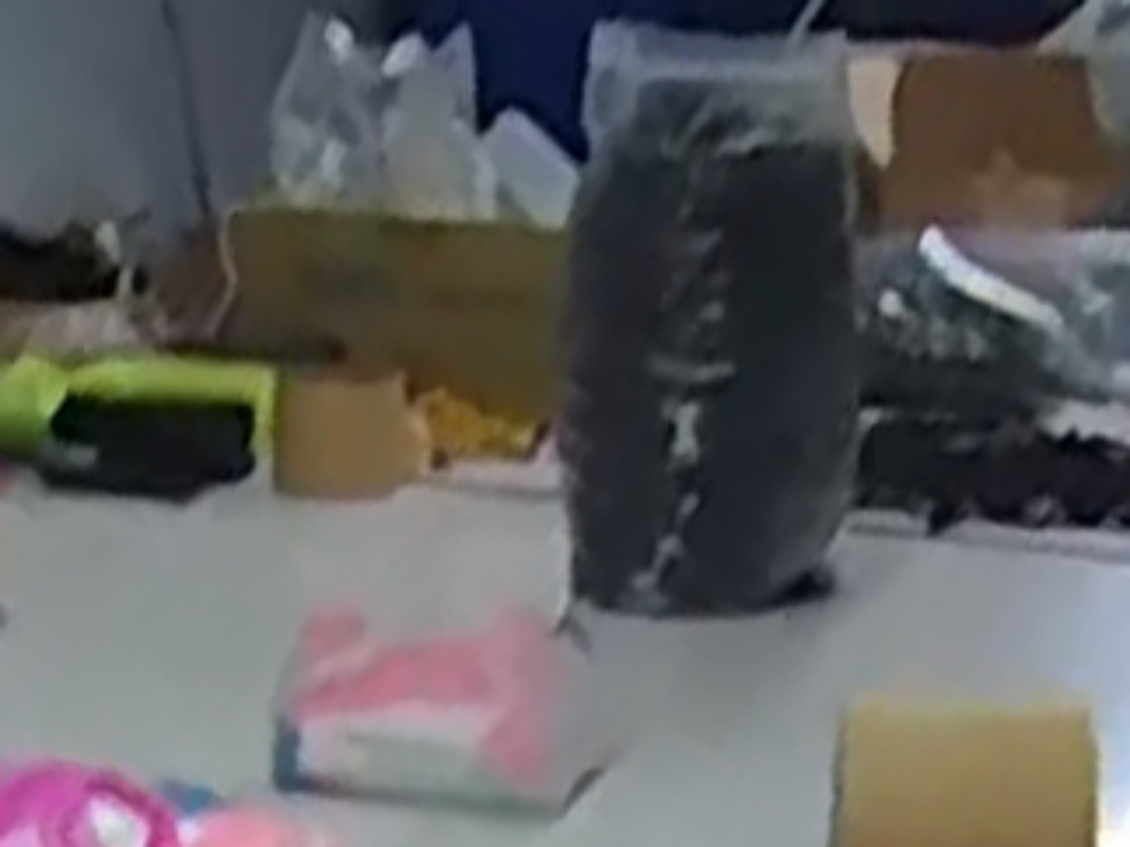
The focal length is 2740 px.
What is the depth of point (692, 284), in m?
1.33
